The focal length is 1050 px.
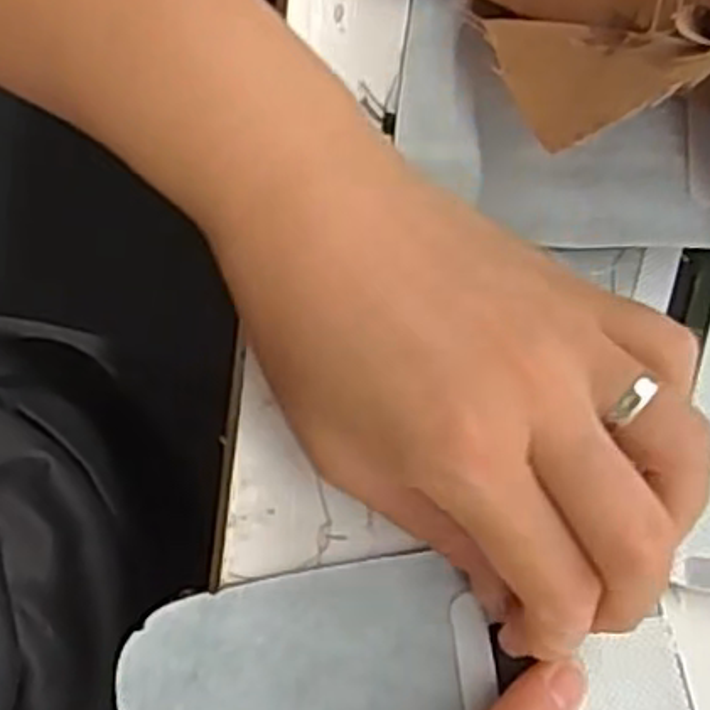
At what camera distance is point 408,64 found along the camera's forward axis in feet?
0.96

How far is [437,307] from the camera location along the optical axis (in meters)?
0.22

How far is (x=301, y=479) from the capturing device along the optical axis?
26.7 cm

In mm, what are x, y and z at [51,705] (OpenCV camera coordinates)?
(-90, 105, 327)

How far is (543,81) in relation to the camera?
10.37 inches

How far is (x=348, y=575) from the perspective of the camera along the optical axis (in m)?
0.26

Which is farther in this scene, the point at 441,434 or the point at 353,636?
the point at 353,636

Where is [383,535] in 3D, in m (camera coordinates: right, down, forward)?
(0.007, 0.045, 0.263)

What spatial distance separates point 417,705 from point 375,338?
92mm

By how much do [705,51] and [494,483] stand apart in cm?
11.4

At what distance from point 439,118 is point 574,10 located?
0.05 metres

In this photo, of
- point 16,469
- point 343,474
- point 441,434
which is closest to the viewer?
point 441,434

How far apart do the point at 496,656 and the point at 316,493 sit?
2.32 inches

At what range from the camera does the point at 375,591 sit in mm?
258

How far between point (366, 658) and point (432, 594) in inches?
0.85

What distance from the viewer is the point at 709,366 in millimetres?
263

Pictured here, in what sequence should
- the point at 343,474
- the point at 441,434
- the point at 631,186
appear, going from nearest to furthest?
the point at 441,434 < the point at 343,474 < the point at 631,186

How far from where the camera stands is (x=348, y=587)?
0.26 metres

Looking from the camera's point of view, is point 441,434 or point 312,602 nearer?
point 441,434

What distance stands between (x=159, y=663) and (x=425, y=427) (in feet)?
0.30

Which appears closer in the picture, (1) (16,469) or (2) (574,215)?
(2) (574,215)

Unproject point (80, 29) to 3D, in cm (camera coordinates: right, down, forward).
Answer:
(-6.4, -7.6, 24.2)

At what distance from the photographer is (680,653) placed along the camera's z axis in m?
0.25
